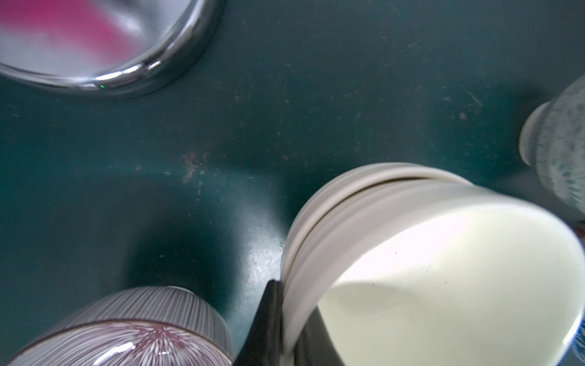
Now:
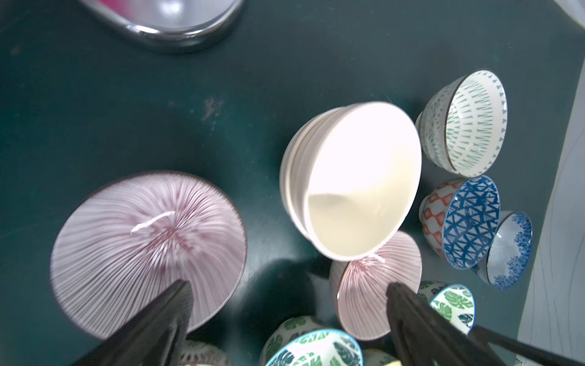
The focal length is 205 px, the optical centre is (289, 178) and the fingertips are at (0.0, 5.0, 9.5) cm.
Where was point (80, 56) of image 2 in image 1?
[8, 130]
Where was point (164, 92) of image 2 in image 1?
[126, 155]
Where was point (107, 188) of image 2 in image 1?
[38, 344]
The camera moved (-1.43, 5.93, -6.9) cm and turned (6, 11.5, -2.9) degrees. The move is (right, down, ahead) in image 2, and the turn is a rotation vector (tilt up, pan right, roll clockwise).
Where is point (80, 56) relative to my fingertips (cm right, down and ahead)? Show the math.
Same point in image 1: (8, 130)
Lens distortion: small
Corrected for the turn = (8, 130) rotated by (-6, -11.5, 2.9) degrees = (-141, 117)
Disparity in x = -141 - 80 = -221 px
Pixels from centre = -141 - 289 = -430 px
Depth = (focal length × move right - pixels from centre × move ahead) / disparity = (205 × (-1.43) - (-430) × (-6.9)) / (-221) = (-293.15 - 2967) / (-221) = -3260.15 / (-221) = 14.8 cm
Right of the camera ≈ -15.2 cm
Down from the camera ≈ -8.3 cm
From the fingertips = (right, down, depth) - fingertips = (-15.2, -8.3, 14.8) - (0.0, 5.0, 9.5) = (-15.2, -13.3, 5.3) cm
Between the fingers? no
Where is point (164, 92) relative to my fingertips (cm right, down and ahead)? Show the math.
Same point in image 1: (126, 155)
Lens distortion: small
Corrected for the turn = (126, 155) rotated by (-6, -11.5, 2.9) degrees = (48, 163)
Disparity in x = 48 - 164 = -116 px
Pixels from centre = 48 - 289 = -241 px
Depth = (focal length × move right - pixels from centre × move ahead) / disparity = (205 × (-1.43) - (-241) × (-6.9)) / (-116) = (-293.15 - 1662.9) / (-116) = -1956.05 / (-116) = 16.9 cm
Right of the camera ≈ -10.4 cm
Down from the camera ≈ -6.6 cm
From the fingertips = (right, down, depth) - fingertips = (-10.4, -6.6, 16.9) - (0.0, 5.0, 9.5) = (-10.4, -11.6, 7.4) cm
Between the fingers? no
